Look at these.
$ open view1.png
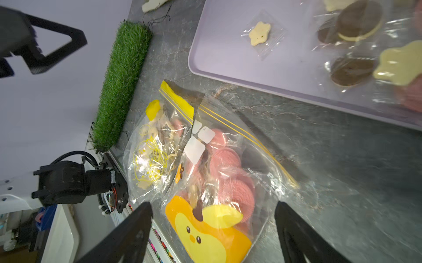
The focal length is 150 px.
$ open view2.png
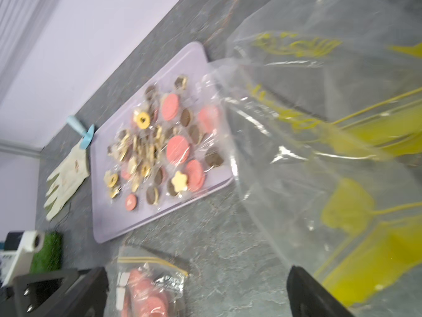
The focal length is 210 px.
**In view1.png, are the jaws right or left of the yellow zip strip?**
left

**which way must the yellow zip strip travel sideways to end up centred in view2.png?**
right

